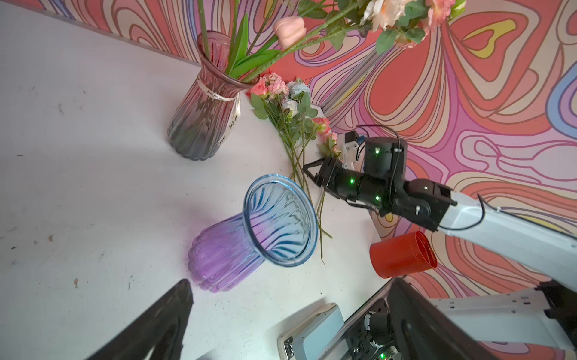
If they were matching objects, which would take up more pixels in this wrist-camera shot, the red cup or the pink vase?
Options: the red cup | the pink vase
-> the pink vase
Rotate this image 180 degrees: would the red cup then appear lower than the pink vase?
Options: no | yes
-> no
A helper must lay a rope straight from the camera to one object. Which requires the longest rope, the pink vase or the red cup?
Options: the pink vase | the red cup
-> the red cup
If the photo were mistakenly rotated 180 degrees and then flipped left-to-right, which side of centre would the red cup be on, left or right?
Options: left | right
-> right
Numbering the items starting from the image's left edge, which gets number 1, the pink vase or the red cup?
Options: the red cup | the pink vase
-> the pink vase
